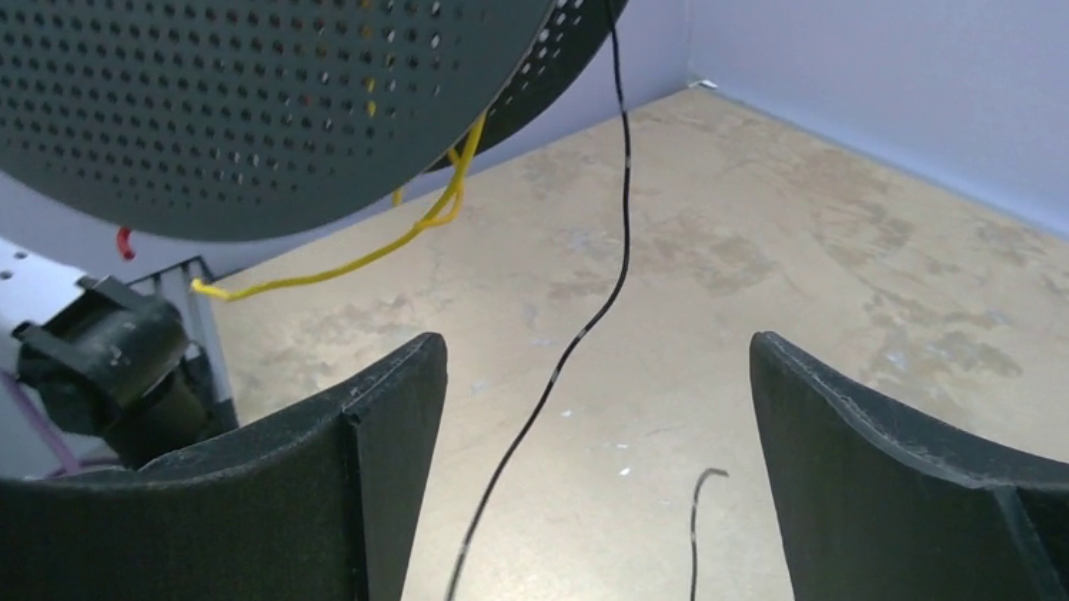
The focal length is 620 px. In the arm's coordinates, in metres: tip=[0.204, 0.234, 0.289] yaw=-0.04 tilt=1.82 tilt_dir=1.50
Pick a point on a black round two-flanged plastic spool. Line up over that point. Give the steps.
Black round two-flanged plastic spool: pixel (241, 72)
Spot straight below the gripper: (597, 344)
Offset right in the picture: about -0.062 m
Offset up in the picture: about 0.013 m
Picture right, in the arm's axes = (cos(yaw), sin(yaw)) = (cos(-0.04), sin(-0.04)) = (0.999, -0.040)
Picture up, in the arm's axes = (-sin(yaw), cos(yaw)) = (0.040, 0.999)
Move = offset right * picture right + offset up * picture up = -0.062 * (0.999, -0.040) + 0.013 * (0.040, 0.999) = (-0.061, 0.015) m
Goal = tip + move = (0.204, 0.234) + (-0.061, 0.015) = (0.143, 0.249) m
Distance to move = sqrt((-0.061)^2 + 0.015^2) = 0.063 m
Lined up before the move (within 0.02 m)? 0.063 >= 0.02, so no
